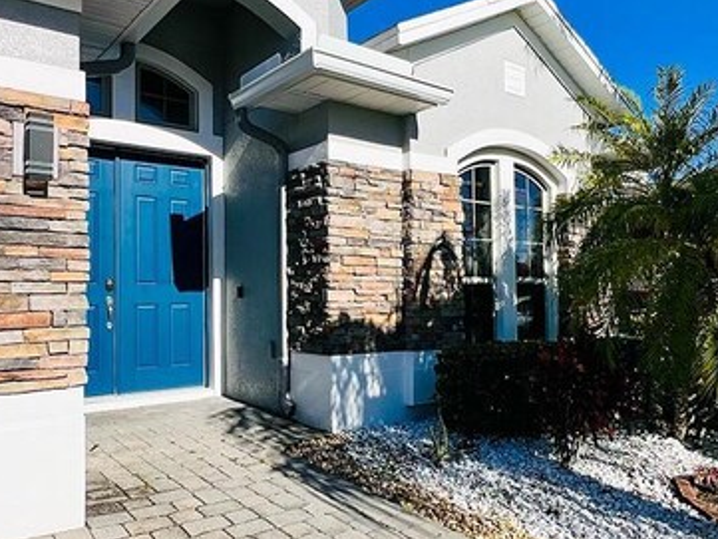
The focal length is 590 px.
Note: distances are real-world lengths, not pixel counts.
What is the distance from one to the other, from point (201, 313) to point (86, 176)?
365 centimetres

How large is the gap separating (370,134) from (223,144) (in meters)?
2.11

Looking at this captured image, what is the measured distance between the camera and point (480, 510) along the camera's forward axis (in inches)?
167

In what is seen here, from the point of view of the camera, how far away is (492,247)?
7871mm

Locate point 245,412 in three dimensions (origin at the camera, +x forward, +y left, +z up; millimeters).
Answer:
(6733, 1318, -1660)

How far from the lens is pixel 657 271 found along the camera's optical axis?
5.26 meters

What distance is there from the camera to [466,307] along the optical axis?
7.56 metres

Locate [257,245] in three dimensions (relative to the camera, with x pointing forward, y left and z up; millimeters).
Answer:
(6971, 1216, 282)

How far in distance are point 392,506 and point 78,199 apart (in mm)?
3063

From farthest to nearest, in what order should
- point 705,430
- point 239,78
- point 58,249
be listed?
1. point 239,78
2. point 705,430
3. point 58,249

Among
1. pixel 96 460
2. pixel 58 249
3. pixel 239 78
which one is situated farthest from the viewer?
pixel 239 78

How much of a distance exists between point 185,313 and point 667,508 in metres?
5.41

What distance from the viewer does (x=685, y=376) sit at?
521 centimetres

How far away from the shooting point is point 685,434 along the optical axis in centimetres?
603

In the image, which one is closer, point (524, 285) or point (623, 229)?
point (623, 229)

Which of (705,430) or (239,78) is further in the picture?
(239,78)

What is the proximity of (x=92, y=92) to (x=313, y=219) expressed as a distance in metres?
3.00

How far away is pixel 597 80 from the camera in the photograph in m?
8.99

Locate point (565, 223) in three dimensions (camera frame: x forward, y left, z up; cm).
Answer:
(633, -222, 49)

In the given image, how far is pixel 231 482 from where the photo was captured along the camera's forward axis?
4634 mm

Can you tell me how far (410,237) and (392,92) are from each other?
164 cm

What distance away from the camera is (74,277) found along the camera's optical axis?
3822 millimetres

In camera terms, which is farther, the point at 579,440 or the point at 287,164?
the point at 287,164
